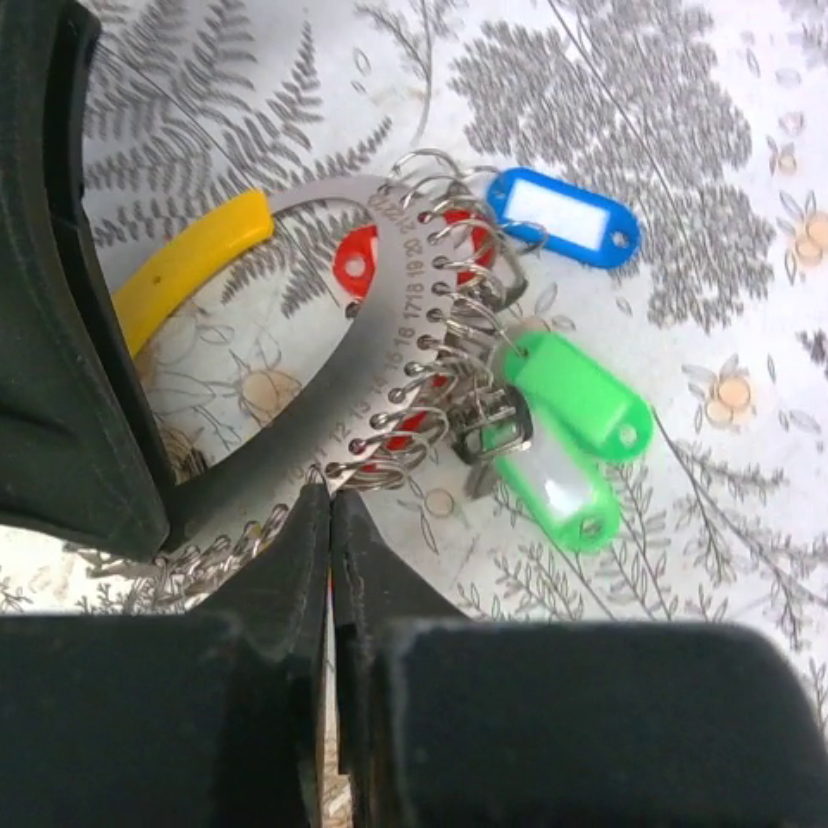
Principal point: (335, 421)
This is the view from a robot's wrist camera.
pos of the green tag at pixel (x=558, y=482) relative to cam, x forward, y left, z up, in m (0.180, -0.059, -0.016)
